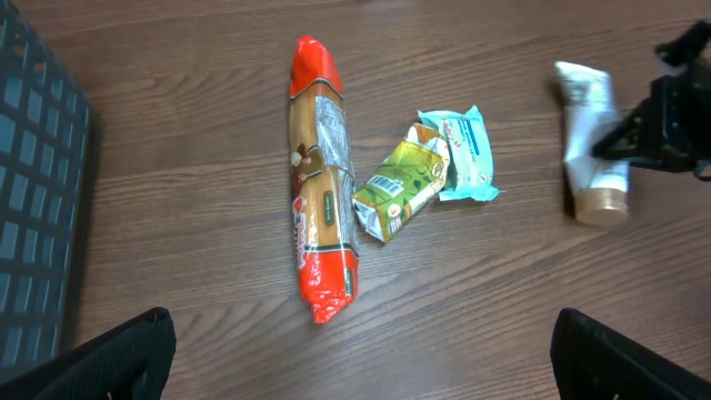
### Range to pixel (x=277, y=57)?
45.5 centimetres

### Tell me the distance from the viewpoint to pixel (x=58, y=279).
31.4 centimetres

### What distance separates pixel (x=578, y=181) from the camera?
41.5 centimetres

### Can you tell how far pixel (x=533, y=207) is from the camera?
42.7 centimetres

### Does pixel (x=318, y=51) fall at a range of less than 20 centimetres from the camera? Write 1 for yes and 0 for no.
0

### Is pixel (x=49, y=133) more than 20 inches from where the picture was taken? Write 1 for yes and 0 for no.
0

